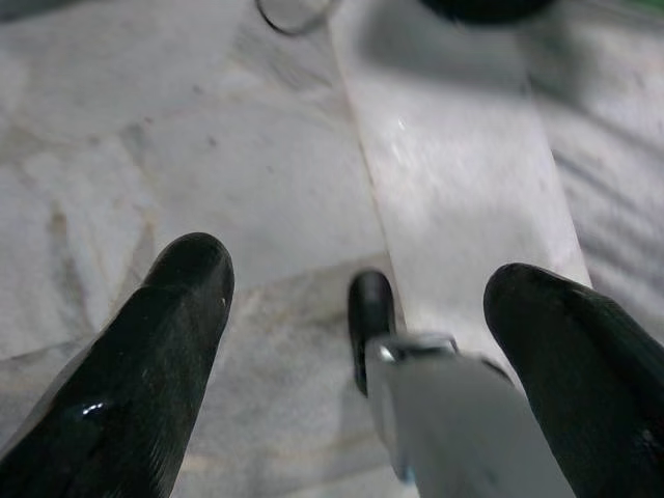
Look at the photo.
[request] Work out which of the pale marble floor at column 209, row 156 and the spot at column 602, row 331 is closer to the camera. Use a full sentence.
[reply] Comparing the pale marble floor at column 209, row 156 and the spot at column 602, row 331, the smaller distance from the camera belongs to the spot at column 602, row 331.
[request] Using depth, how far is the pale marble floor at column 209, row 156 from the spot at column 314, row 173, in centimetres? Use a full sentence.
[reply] The 3D distance between the pale marble floor at column 209, row 156 and the spot at column 314, row 173 comes to 17.4 centimetres.
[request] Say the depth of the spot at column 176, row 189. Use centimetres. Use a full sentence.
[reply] The range from the camera to the spot at column 176, row 189 is 68.0 centimetres.
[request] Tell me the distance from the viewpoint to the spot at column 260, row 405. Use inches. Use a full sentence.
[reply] Measured from the camera, the spot at column 260, row 405 is 25.3 inches away.
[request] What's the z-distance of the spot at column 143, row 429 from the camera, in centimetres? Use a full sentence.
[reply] Looking through the camera, the spot at column 143, row 429 is about 6.0 centimetres away.
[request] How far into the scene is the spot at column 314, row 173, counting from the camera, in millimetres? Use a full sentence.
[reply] Relative to the camera, the spot at column 314, row 173 sits at a depth of 674 millimetres.
